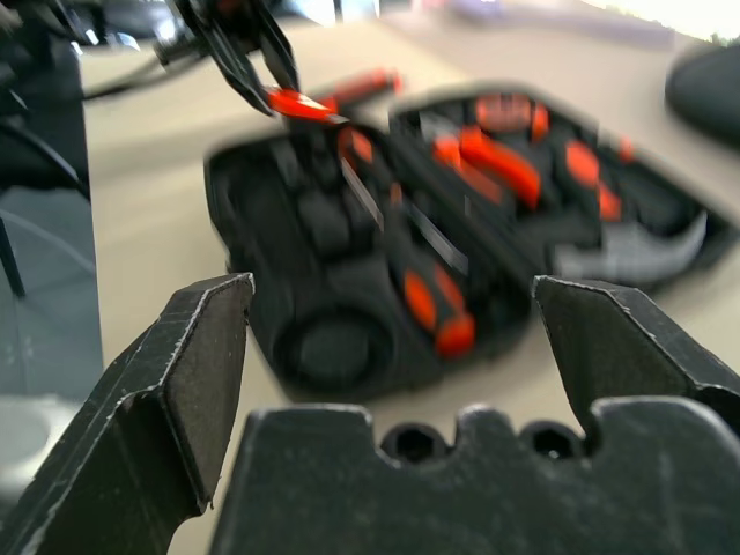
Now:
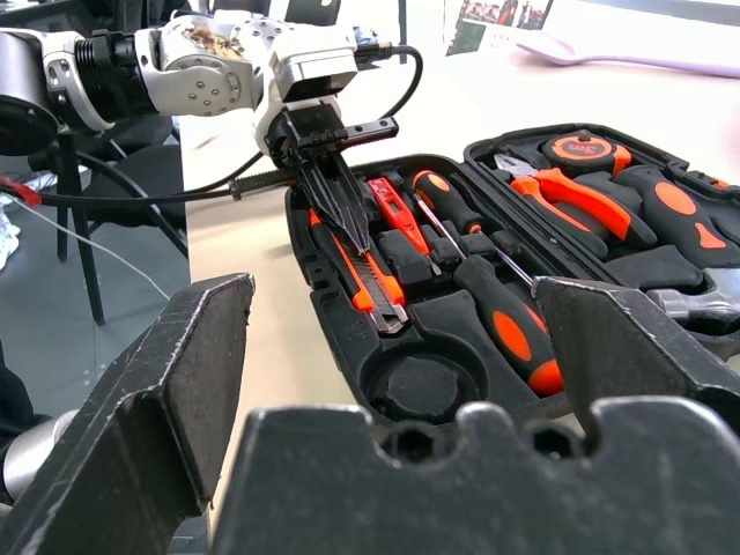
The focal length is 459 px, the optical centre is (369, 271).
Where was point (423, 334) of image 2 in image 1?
[336, 299]
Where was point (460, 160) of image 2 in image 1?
[385, 121]
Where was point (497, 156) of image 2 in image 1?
[422, 114]
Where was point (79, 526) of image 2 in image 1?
on the gripper
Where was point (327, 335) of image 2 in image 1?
hidden
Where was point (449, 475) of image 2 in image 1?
on the gripper
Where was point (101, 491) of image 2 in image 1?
on the gripper
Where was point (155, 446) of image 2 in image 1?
on the gripper
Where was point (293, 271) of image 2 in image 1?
[210, 237]
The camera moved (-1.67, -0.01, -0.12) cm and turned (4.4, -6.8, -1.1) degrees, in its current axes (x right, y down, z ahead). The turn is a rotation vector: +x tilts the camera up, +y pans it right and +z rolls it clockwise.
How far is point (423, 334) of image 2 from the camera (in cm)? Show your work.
In image 1: (336, 299)
Lens distortion: small
Corrected for the turn = (336, 299) rotated by (-4.4, 6.8, 1.1) degrees = (390, 334)
Shift in x = 390 − 423 = -33 px
Pixels from centre = 390 − 369 = 21 px
Depth = (focal length × move right − pixels from centre × move ahead) ÷ shift = (459 × (-1.67) − 21 × (-0.12)) ÷ (-33) = (-766.53 − (-2.52)) ÷ (-33) = -764.01 ÷ (-33) = 23.2 cm
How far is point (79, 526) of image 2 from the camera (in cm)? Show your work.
In image 1: it moves with the camera, so can't triangulate
Estimated depth ≈ 4.9 cm
